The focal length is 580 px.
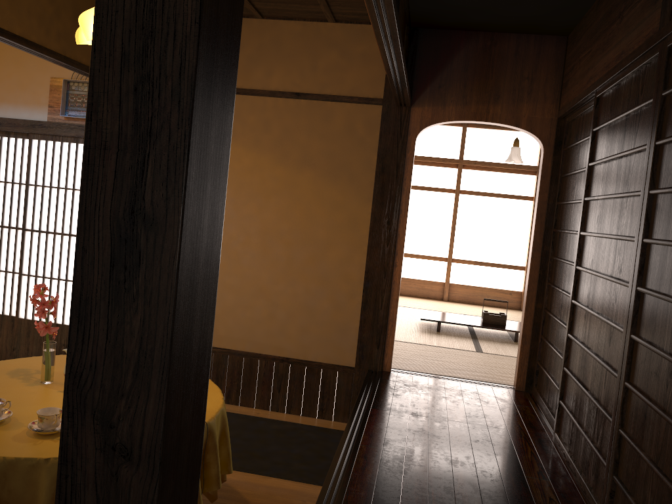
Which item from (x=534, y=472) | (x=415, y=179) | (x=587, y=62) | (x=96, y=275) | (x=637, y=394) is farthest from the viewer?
(x=415, y=179)

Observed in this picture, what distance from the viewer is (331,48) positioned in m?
4.42

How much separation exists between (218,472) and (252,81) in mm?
3008

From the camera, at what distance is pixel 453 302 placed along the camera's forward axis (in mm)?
8470

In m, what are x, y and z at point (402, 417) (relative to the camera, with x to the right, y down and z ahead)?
(0.40, 1.09, 3.47)

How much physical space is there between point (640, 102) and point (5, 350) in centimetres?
508

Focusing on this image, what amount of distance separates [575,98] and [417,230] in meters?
9.02

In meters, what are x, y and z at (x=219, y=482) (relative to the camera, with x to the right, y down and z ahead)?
(-0.50, 1.06, 2.49)

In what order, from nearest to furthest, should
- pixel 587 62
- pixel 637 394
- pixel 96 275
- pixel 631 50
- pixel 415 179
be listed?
pixel 96 275
pixel 637 394
pixel 631 50
pixel 587 62
pixel 415 179

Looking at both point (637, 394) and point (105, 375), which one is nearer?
point (105, 375)

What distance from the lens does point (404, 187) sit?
4361 millimetres

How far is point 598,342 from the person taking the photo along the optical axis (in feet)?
9.07

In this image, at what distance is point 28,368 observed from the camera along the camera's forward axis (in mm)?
2896

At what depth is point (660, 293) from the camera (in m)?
2.08

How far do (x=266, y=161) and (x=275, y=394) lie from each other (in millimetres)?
1825

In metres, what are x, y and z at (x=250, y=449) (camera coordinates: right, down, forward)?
(-0.56, 1.41, 3.83)

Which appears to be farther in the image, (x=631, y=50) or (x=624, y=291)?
(x=631, y=50)

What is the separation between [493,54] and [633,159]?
6.37 ft

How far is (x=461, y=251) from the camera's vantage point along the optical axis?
12560 mm

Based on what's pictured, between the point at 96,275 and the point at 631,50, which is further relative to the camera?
the point at 631,50

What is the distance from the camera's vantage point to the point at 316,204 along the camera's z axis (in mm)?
4471

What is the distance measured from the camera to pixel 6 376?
108 inches

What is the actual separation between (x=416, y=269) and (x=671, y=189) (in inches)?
418
